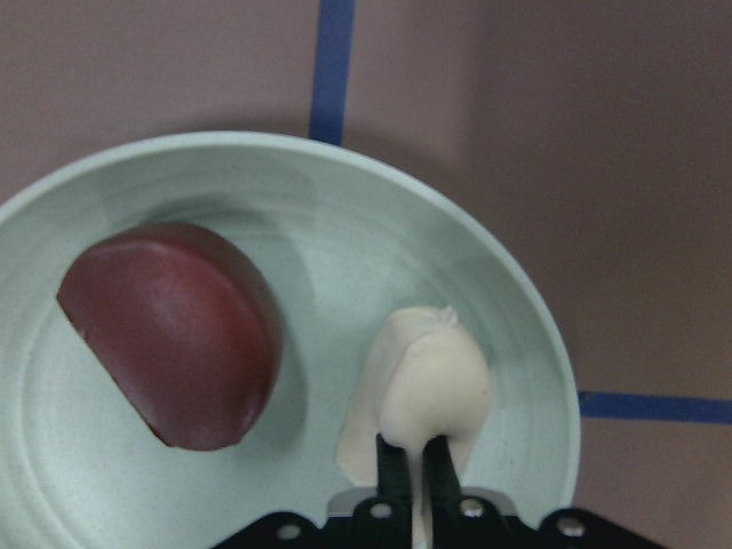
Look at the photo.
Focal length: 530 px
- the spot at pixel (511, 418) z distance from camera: 173 mm
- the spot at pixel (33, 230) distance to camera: 141 mm
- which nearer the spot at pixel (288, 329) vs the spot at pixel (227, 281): the spot at pixel (227, 281)
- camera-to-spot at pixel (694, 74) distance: 159 mm
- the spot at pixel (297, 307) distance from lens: 168 mm
